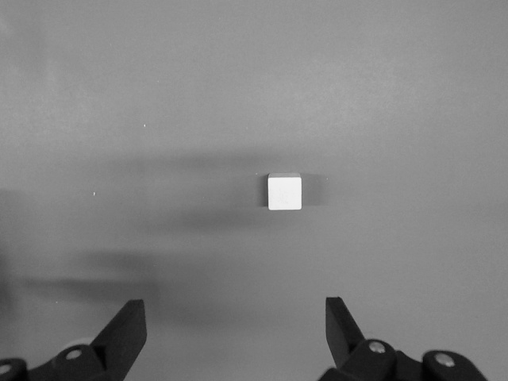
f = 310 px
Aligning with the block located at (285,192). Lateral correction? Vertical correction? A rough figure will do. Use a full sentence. The horizontal and vertical correction to target the block located at (285,192) is 2 in right and 1 in up.
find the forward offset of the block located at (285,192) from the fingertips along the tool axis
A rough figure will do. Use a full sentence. The along-axis distance from the fingertips to the block located at (285,192) works out to 12 in.
